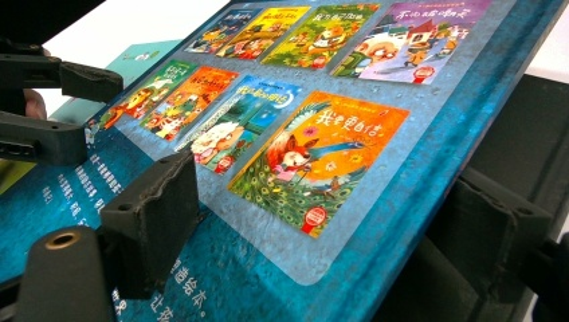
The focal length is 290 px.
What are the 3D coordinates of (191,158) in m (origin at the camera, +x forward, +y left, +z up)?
(0.091, 0.029, 0.001)

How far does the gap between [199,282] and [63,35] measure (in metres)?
0.482

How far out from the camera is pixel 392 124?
8.8 centimetres

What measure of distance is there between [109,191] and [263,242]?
0.093 m

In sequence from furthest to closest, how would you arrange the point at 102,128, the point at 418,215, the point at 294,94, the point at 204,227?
the point at 102,128, the point at 294,94, the point at 204,227, the point at 418,215

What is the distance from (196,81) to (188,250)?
0.123 meters

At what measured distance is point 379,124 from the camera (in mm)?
90

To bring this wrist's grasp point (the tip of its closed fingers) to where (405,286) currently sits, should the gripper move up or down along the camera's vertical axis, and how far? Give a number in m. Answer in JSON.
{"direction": "down", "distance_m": 0.038}

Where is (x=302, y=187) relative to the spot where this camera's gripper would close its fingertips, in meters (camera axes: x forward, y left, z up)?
(-0.026, 0.003, -0.001)

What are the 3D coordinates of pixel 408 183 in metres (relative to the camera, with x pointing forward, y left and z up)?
(0.074, -0.032, -0.006)

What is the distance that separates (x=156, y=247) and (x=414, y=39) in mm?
115

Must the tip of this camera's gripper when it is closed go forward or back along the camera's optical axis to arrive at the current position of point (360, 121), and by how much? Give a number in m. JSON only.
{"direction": "back", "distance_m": 0.019}

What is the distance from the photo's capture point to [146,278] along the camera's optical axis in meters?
0.067

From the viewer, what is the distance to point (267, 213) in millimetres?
85

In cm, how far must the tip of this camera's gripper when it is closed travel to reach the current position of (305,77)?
4.8

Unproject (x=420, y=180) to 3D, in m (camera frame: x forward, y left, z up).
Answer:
(0.073, -0.035, -0.005)

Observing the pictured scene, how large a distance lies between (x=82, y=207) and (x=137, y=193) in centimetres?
8.6

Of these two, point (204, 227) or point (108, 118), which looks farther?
point (108, 118)

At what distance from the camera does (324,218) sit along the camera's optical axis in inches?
3.03

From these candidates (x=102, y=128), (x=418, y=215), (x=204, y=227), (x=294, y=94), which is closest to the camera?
(x=418, y=215)

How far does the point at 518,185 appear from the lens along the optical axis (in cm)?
11.2

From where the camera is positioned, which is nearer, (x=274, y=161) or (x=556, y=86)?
(x=274, y=161)

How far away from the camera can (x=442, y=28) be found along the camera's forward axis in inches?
4.35

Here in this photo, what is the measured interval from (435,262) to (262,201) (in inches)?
2.66

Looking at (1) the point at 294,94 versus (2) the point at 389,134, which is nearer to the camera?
(2) the point at 389,134

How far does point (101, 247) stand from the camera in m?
0.064

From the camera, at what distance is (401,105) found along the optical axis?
91 mm
